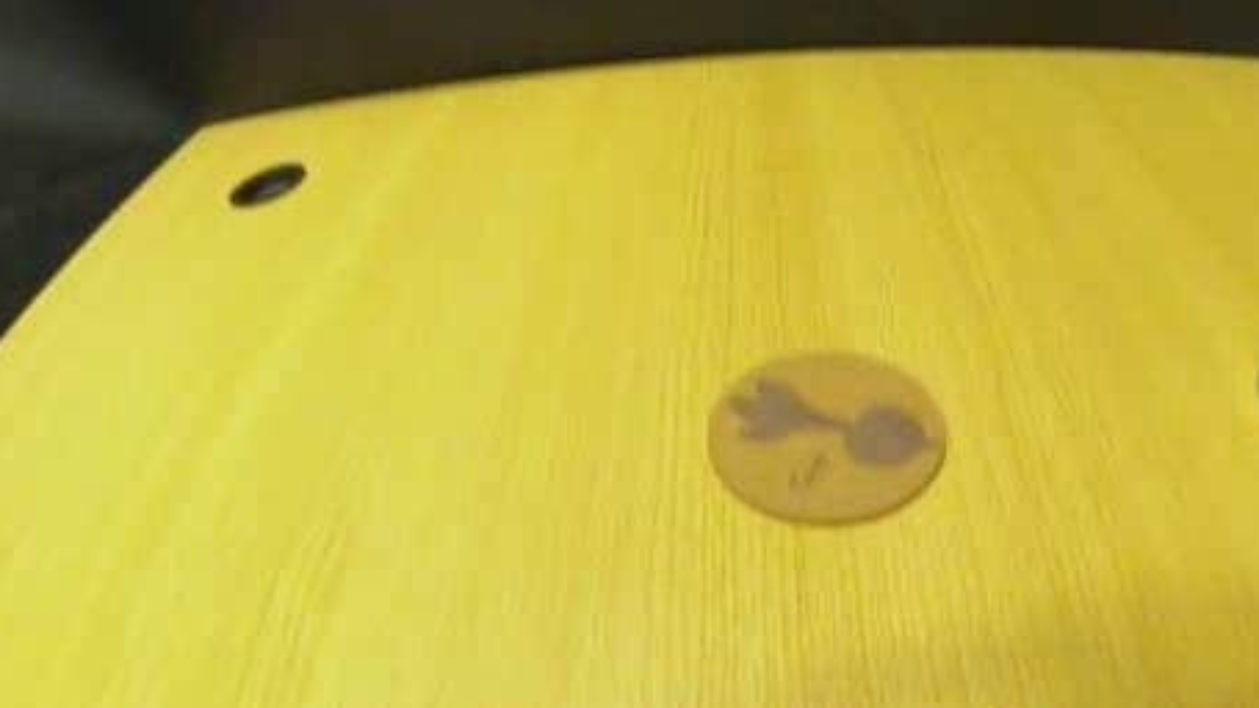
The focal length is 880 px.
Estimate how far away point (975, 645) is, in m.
0.216
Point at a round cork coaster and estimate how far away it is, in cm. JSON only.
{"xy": [823, 421], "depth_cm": 27.6}
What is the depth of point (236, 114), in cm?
55.7
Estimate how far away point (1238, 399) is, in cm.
27.7
